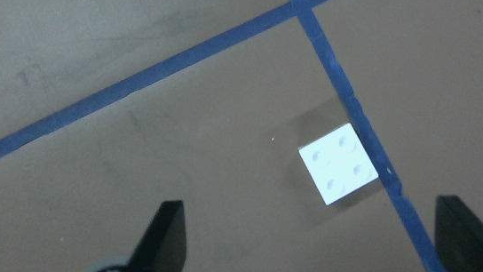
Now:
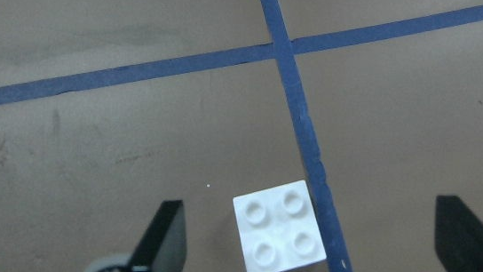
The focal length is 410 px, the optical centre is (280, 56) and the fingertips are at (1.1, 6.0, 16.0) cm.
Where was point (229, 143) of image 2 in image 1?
[279, 102]
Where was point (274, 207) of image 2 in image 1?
[332, 151]
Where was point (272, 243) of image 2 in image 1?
[337, 178]
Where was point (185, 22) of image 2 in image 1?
[207, 2]
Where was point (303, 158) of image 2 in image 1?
[341, 99]
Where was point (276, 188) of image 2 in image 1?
[330, 135]
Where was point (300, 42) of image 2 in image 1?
out of view
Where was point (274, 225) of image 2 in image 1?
[336, 164]
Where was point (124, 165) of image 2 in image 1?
[203, 140]
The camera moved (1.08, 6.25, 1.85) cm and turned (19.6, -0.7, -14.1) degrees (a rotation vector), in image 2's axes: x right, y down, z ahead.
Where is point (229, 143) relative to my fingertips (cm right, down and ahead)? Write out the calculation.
Match in image 1: (279, 102)
Lens distortion: small
Corrected for the turn = (279, 102) rotated by (-19.6, 0.7, 14.1) degrees = (253, 253)
Shift in y = 253 - 143 = 110 px
Pixels from centre = 253 - 56 = 197 px
Depth = (focal length * move down - pixels from centre * move ahead) / shift = (410 * 6.25 - 197 * 1.85) / 110 = (2562.5 - 364.45) / 110 = 2198.05 / 110 = 20.0 cm
Right of the camera = (x - centre x) * depth / focal length = (229 - 280) * 20.0 / 410 = -2.5 cm
Down from the camera = (y - centre y) * depth / focal length = (143 - 56) * 20.0 / 410 = 4.2 cm
From the fingertips = (right, down, depth) - fingertips = (-2.5, 4.2, 20.0) - (1.1, 6.0, 16.0) = (-3.6, -1.8, 4.0) cm
If I closed now, would that point be between the fingertips? no
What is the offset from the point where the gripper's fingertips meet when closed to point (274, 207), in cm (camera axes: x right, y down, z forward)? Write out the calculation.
Match in image 1: (332, 151)
Lens distortion: small
Corrected for the turn = (332, 151) rotated by (-19.6, 0.7, 14.1) degrees = (298, 330)
Shift in y = 330 - 207 = 123 px
Pixels from centre = 330 - 56 = 274 px
Depth = (focal length * move down - pixels from centre * move ahead) / shift = (410 * 6.25 - 274 * 1.85) / 123 = (2562.5 - 506.9) / 123 = 2055.6 / 123 = 16.7 cm
Right of the camera = (x - centre x) * depth / focal length = (274 - 280) * 16.7 / 410 = -0.2 cm
Down from the camera = (y - centre y) * depth / focal length = (207 - 56) * 16.7 / 410 = 6.2 cm
From the fingertips = (right, down, depth) - fingertips = (-0.2, 6.2, 16.7) - (1.1, 6.0, 16.0) = (-1.3, 0.2, 0.7) cm
If I closed now, would that point be between the fingertips? maybe
